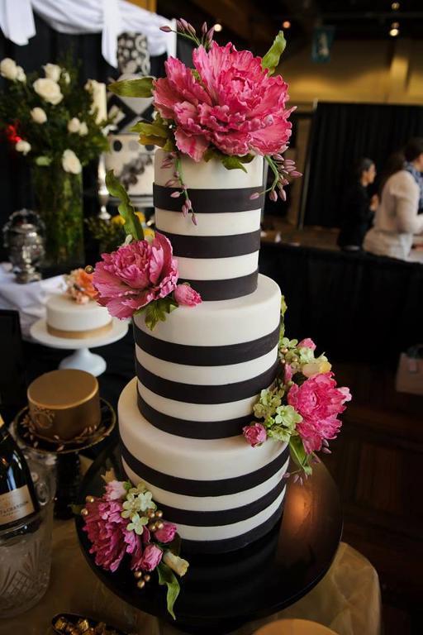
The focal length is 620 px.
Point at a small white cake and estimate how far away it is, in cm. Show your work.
Location: (76, 317)
Edge pixels: (47, 312), (111, 324)
Size in the image = sqrt((111 - 47)^2 + (324 - 312)^2) = 65 px
Real size: about 17.5 cm
Depth = focal length * real size / size in the image = 620 * 17.5 / 65 = 166.9 cm
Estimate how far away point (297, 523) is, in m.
1.00
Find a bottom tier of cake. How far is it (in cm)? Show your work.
Location: (204, 481)
Edge pixels: (120, 432), (277, 521)
Size in the image = sqrt((277 - 120)^2 + (521 - 432)^2) = 180 px
Real size: about 26.6 cm
Depth = focal length * real size / size in the image = 620 * 26.6 / 180 = 91.6 cm
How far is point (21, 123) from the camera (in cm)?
202.9
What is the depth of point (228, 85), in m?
0.76
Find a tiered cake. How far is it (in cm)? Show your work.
Location: (208, 369)
Edge pixels: (205, 551), (215, 160)
Size in the image = sqrt((215 - 205)^2 + (551 - 160)^2) = 391 px
Real size: about 56.0 cm
Depth = focal length * real size / size in the image = 620 * 56.0 / 391 = 88.8 cm
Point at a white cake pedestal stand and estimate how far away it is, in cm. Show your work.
Location: (80, 346)
Edge pixels: (33, 338), (125, 335)
Size in the image = sqrt((125 - 33)^2 + (338 - 335)^2) = 92 px
Real size: about 25.6 cm
Depth = focal length * real size / size in the image = 620 * 25.6 / 92 = 172.5 cm
